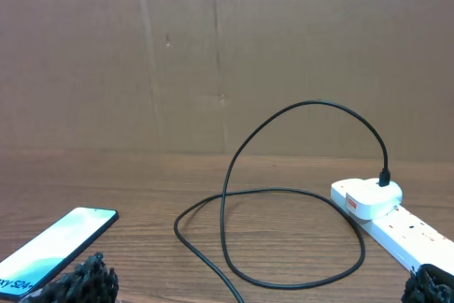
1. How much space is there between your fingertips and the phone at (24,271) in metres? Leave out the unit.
0.376
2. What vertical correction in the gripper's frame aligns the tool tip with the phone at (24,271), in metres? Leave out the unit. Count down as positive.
0.176
